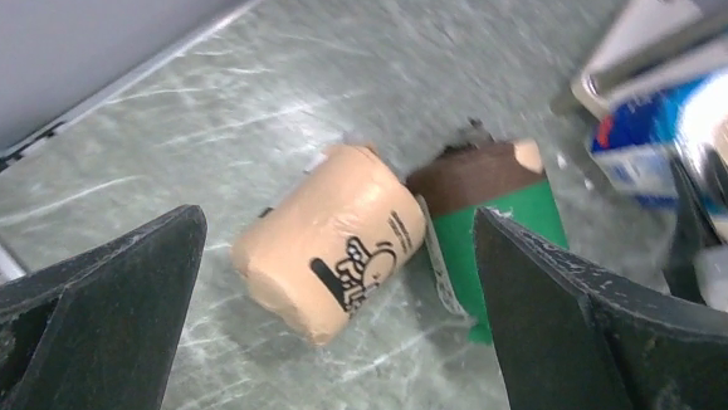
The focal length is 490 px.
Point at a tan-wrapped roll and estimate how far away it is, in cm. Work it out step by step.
Pixel: (337, 237)
Edge pixels: (265, 306), (397, 180)
Size in pixels = sqrt((397 - 265)^2 + (306 - 180)^2) = 182 px
Physical size: about 12.4 cm
Distance from the camera = focal length * physical size / size in pixels = 490 * 12.4 / 182 = 33.4 cm
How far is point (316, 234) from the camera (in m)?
0.329
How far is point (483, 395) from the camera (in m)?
0.441
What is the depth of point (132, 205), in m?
0.400
